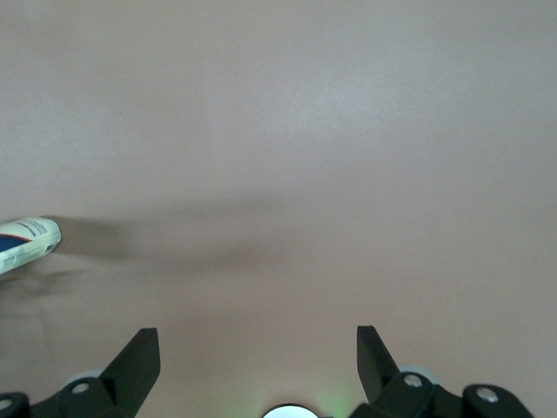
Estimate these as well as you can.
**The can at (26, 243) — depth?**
21.8 inches

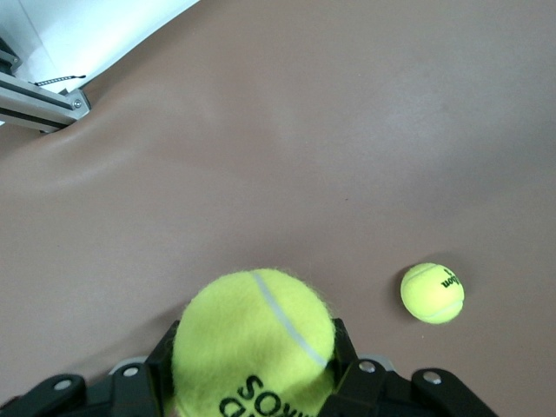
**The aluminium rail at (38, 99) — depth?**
15.6 inches

